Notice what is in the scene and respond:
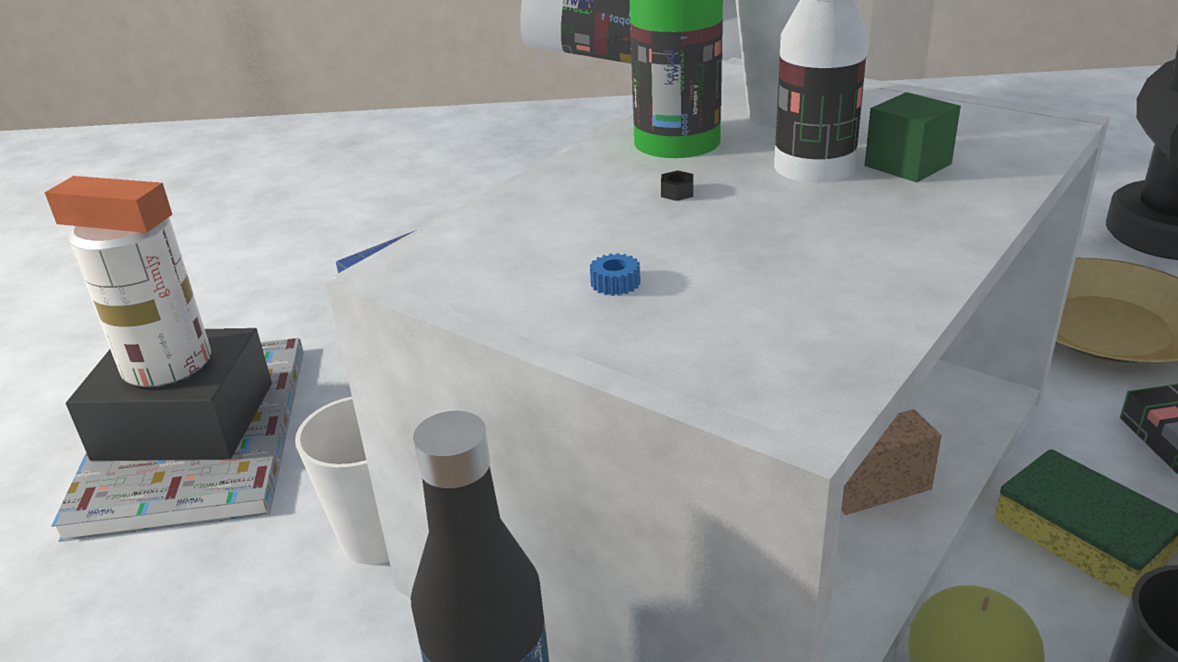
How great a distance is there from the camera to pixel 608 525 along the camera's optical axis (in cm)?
46.8

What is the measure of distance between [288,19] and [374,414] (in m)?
2.742

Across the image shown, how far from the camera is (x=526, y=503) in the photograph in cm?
50.2

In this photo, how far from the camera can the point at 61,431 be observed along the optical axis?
80.9cm

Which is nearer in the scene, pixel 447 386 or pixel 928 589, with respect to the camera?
pixel 447 386

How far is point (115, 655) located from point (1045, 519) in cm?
59.3

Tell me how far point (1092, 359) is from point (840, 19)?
1.426ft

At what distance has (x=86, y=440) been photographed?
0.738 meters

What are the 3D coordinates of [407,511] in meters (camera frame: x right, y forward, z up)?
(-0.108, 0.584, -0.107)

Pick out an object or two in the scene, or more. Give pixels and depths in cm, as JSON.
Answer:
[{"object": "nut", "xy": [676, 185], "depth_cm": 57.6}, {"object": "box", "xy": [895, 464], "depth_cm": 64.7}]

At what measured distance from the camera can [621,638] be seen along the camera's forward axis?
50.7 cm

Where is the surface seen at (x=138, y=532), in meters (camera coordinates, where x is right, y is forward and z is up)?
(-0.321, 0.702, -0.144)

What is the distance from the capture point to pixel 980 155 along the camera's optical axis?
2.013ft

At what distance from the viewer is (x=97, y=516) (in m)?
0.696

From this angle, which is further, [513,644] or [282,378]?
[282,378]

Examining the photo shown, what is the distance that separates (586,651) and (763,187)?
0.942 feet

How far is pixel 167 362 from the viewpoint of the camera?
716mm
